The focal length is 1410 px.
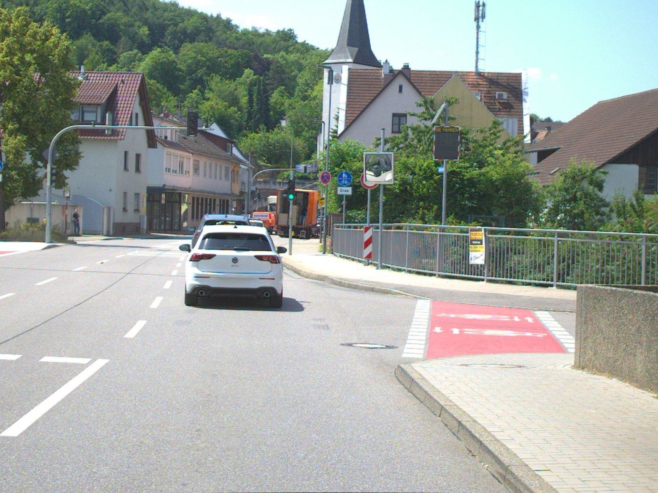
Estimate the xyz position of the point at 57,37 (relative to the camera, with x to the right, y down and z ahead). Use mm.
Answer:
(-12705, -9738, 65908)

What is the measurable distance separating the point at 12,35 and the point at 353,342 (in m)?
50.8

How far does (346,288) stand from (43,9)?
39.0m

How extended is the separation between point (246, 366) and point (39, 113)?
50339 mm

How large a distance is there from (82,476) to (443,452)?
105 inches

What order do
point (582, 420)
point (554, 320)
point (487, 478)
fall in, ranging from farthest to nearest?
point (554, 320) > point (582, 420) > point (487, 478)

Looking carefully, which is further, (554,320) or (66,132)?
(66,132)

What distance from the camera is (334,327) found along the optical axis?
21.3m

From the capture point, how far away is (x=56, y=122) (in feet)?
213

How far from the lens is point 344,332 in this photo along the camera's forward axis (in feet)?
67.4

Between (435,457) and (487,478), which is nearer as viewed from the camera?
(487,478)

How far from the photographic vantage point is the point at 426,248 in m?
36.9

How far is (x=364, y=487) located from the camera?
8.30 metres

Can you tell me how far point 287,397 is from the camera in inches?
492

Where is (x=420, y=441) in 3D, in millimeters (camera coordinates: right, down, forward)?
(666, 1405, 10199)

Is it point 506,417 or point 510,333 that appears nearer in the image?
point 506,417

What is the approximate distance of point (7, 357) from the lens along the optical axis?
14.8m

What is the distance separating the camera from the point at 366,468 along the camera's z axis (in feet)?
29.4

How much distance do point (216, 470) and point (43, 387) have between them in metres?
4.07

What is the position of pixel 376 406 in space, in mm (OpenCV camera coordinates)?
(404, 1368, 12102)

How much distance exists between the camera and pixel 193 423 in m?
10.6

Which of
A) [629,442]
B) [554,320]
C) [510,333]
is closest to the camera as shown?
[629,442]

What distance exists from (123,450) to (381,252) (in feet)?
115
